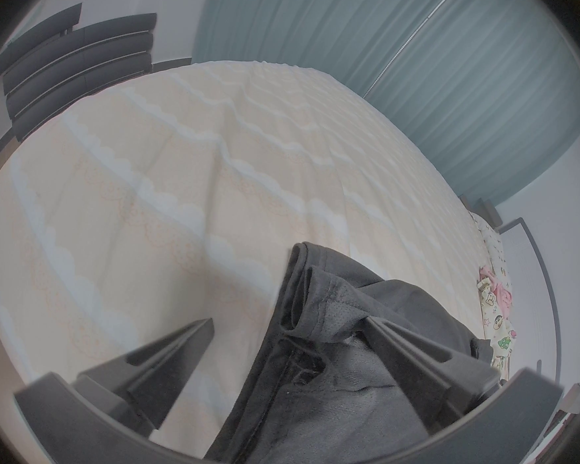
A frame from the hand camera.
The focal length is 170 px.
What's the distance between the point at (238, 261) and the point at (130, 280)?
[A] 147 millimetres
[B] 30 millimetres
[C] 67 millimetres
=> C
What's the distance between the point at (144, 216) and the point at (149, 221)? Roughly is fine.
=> 5 millimetres.
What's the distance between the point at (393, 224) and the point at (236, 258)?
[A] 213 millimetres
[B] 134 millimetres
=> A
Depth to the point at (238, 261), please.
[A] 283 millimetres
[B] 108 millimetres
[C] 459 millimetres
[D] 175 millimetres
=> B
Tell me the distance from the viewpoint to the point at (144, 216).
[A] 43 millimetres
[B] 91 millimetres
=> B
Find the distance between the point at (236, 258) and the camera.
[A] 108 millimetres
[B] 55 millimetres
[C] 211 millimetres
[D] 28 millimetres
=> A
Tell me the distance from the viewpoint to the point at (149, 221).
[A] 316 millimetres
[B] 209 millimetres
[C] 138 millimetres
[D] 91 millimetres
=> D
